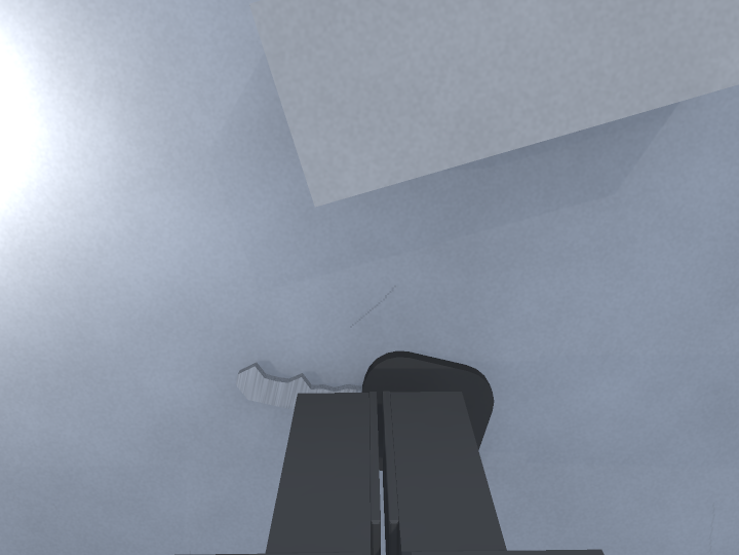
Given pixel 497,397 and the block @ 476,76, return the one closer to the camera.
The block @ 476,76

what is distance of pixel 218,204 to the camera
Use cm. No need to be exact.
12 centimeters

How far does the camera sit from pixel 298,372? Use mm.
126 millimeters

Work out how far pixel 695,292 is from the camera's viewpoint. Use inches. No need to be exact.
5 inches

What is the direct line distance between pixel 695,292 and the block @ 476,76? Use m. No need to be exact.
0.07 meters

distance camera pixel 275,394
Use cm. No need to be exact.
12 centimeters

